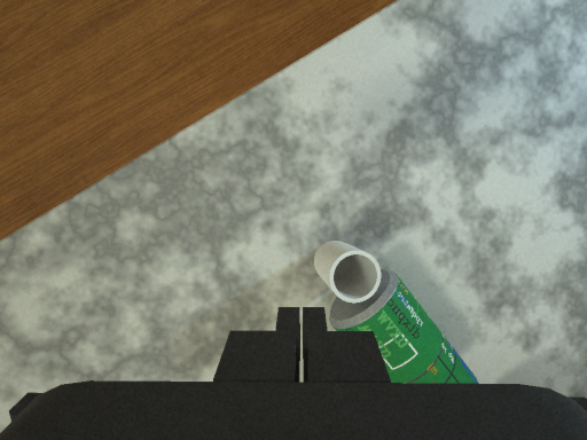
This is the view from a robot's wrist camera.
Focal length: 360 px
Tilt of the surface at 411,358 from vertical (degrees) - 86°
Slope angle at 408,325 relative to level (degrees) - 20°
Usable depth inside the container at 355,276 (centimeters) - 5cm
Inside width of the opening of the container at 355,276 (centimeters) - 3cm
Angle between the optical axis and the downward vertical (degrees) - 9°
